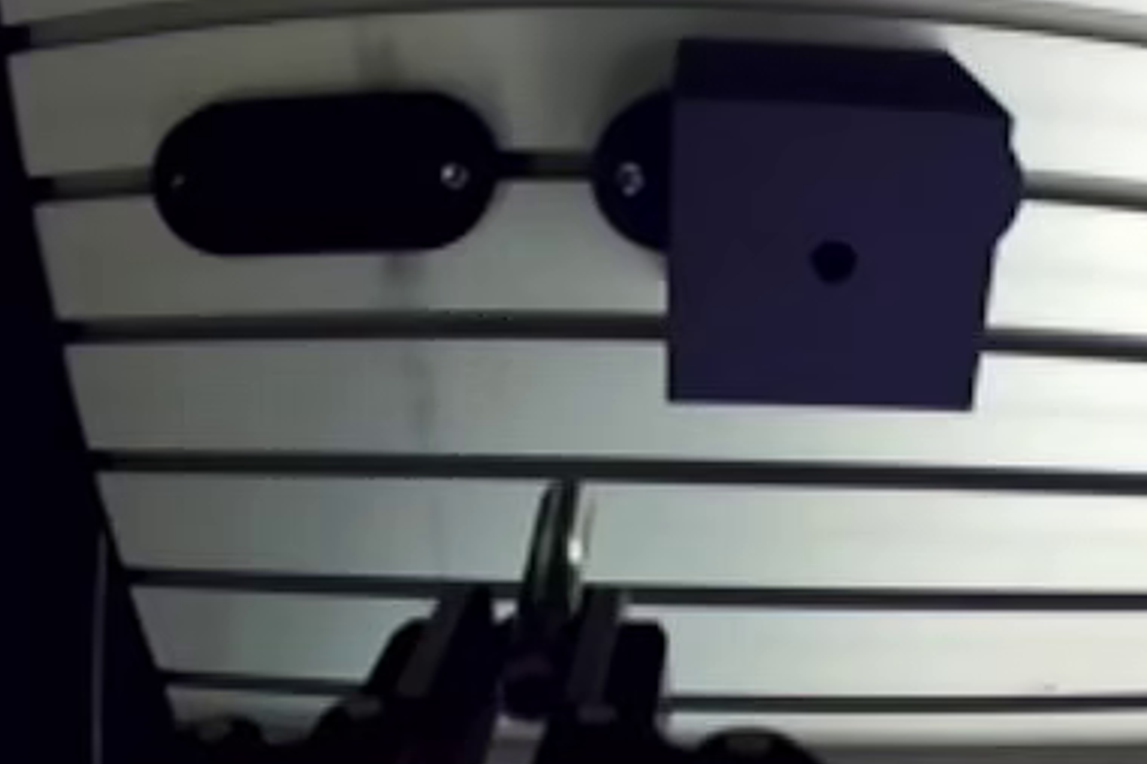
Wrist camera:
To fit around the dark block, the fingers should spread 75 mm.
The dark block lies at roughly 243 mm from the camera.
